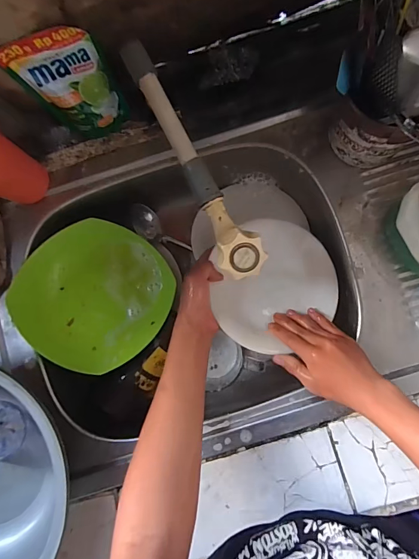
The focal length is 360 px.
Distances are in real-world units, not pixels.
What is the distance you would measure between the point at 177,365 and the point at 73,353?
186mm

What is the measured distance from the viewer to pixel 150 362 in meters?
0.538

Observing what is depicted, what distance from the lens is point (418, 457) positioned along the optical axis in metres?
0.364

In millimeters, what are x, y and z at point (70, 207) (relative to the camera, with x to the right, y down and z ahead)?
(-210, -111, 559)

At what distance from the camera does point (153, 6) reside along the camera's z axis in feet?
1.368

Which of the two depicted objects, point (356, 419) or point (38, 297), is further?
point (38, 297)

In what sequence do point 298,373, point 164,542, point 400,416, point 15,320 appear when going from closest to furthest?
point 164,542, point 400,416, point 298,373, point 15,320

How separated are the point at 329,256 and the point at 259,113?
0.241 m

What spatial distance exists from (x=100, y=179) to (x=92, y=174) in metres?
0.013

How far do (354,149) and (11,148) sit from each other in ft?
1.467

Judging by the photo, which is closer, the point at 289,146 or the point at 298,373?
the point at 298,373

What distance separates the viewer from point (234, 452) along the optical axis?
490 mm

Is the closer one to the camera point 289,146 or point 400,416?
point 400,416

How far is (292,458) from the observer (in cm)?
48.0

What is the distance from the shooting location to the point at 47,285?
21.99 inches

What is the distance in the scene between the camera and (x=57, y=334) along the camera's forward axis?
0.546 metres

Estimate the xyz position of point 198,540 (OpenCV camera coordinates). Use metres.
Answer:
(-0.013, 0.346, 0.485)

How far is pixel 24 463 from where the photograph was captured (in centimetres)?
52.7

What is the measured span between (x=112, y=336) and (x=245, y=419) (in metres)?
0.236

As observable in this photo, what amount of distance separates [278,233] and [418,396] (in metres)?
0.295

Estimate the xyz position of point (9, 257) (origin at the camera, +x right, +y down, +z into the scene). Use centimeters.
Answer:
(-29.7, -3.3, 55.7)

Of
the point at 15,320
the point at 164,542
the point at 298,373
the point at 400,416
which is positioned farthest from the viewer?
the point at 15,320

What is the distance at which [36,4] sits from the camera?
1.225 feet
